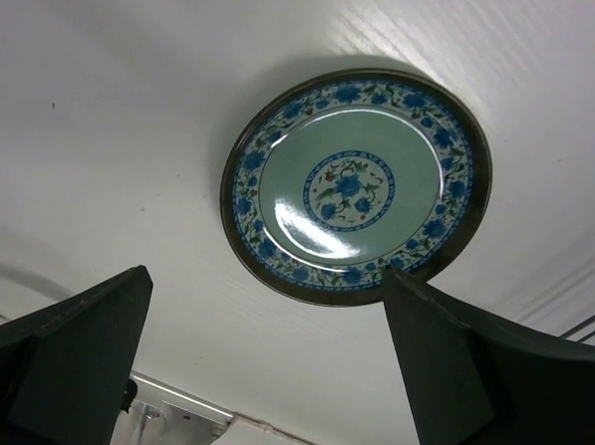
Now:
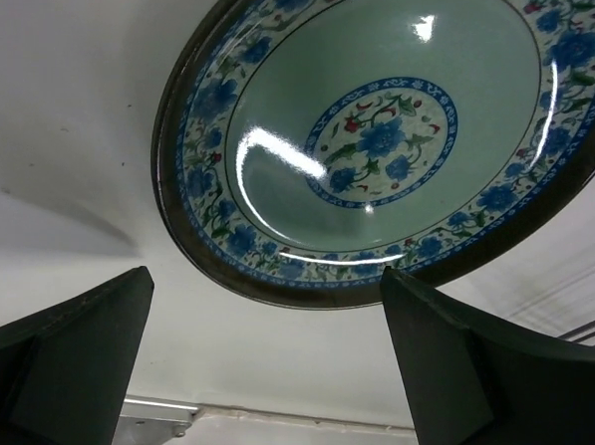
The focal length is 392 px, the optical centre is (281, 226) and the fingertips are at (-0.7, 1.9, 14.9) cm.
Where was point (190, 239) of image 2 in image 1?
[237, 240]
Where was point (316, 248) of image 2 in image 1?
[316, 260]
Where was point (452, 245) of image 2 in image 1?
[411, 263]
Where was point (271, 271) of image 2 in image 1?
[286, 272]
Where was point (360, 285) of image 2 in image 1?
[348, 290]
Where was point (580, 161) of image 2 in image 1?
[476, 201]
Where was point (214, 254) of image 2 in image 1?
[250, 253]
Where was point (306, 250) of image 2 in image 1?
[309, 260]
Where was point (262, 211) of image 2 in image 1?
[280, 229]
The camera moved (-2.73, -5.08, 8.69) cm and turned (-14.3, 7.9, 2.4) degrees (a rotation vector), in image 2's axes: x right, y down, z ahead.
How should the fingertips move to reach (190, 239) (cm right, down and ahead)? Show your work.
In image 1: (237, 240)
Lens distortion: small
Corrected for the turn = (237, 240) rotated by (14.3, -7.9, -2.4) degrees = (178, 143)
Shift in y = 143 - 239 = -96 px
Pixels from centre = 143 - 226 = -83 px
Depth = (focal length * move down - pixels from centre * move ahead) / shift = (392 * (-5.08) - (-83) * 8.69) / (-96) = (-1991.36 - (-721.27)) / (-96) = -1270.09 / (-96) = 13.2 cm
Right of the camera = (x - centre x) * depth / focal length = (190 - 281) * 13.2 / 392 = -3.1 cm
Down from the camera = (y - centre y) * depth / focal length = (239 - 226) * 13.2 / 392 = 0.4 cm
From the fingertips = (right, down, depth) - fingertips = (-3.1, 0.4, 13.2) - (-0.7, 1.9, 14.9) = (-2.4, -1.5, -1.7) cm
Between the fingers? no
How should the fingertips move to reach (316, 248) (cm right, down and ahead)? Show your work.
In image 1: (316, 260)
Lens distortion: small
Corrected for the turn = (316, 260) rotated by (14.3, -7.9, -2.4) degrees = (261, 161)
Shift in y = 161 - 248 = -87 px
Pixels from centre = 161 - 226 = -65 px
Depth = (focal length * move down - pixels from centre * move ahead) / shift = (392 * (-5.08) - (-65) * 8.69) / (-87) = (-1991.36 - (-564.85)) / (-87) = -1426.51 / (-87) = 16.4 cm
Right of the camera = (x - centre x) * depth / focal length = (316 - 281) * 16.4 / 392 = 1.5 cm
Down from the camera = (y - centre y) * depth / focal length = (248 - 226) * 16.4 / 392 = 0.9 cm
From the fingertips = (right, down, depth) - fingertips = (1.5, 0.9, 16.4) - (-0.7, 1.9, 14.9) = (2.2, -1.0, 1.5) cm
Between the fingers? no
